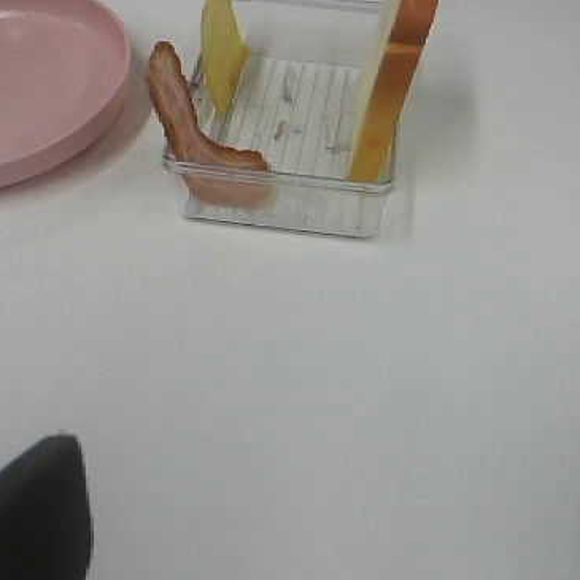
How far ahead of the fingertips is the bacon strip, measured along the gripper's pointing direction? around 34.5 centimetres
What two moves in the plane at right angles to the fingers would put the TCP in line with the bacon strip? 8.1 centimetres left, then 1.4 centimetres up
